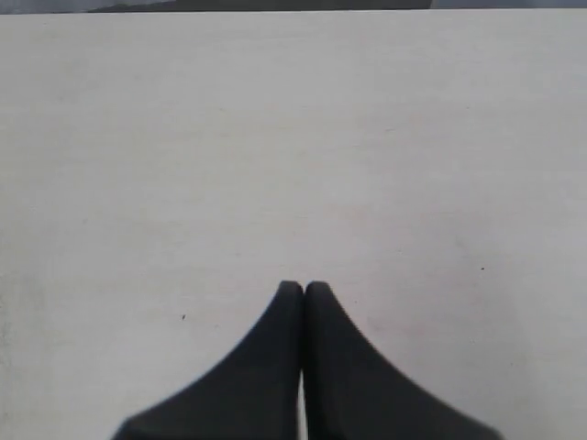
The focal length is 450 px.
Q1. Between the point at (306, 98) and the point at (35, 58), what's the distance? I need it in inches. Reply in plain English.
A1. Straight-line distance, the point at (306, 98) to the point at (35, 58): 11.9 in.

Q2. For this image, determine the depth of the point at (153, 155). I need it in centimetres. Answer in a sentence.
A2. The point at (153, 155) is at a depth of 44.6 cm.

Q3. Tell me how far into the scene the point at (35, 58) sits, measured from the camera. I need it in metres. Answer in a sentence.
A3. The z-distance from the camera to the point at (35, 58) is 0.501 m.

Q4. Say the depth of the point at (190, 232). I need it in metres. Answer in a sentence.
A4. The point at (190, 232) sits 0.406 m from the camera.

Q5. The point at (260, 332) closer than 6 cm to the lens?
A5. no

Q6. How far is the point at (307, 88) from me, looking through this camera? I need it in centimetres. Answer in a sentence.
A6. Looking through the camera, the point at (307, 88) is about 50.1 cm away.

